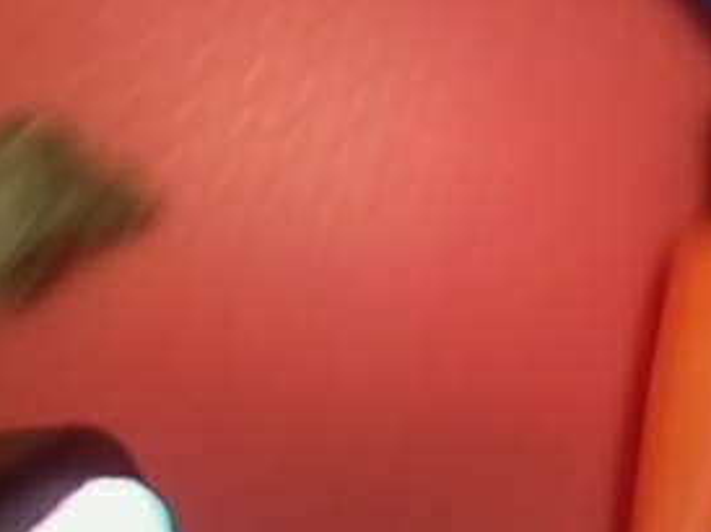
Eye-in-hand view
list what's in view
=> red surface, blurry olive-green object, orange object, dark object with a bright white patch, dark bit in a corner
please estimate depth for the spot at pixel (385, 112)
Use cm.
=> Approx. 20.1 centimeters
Camera distance of the spot at pixel (255, 216) (cm)?
=> Approx. 20.0 centimeters
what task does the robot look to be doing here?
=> can't tell from this blurry close-up
How far does the spot at pixel (707, 395) lie from the point of view of this shot (cm)?
=> Approx. 18.5 centimeters
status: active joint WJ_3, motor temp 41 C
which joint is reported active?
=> WJ_3
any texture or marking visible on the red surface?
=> It has faint, short diagonal streaks, lighter than the red around them, near the top.
Camera-to-spot at pixel (154, 32) range (cm)?
=> Approx. 19.8 centimeters
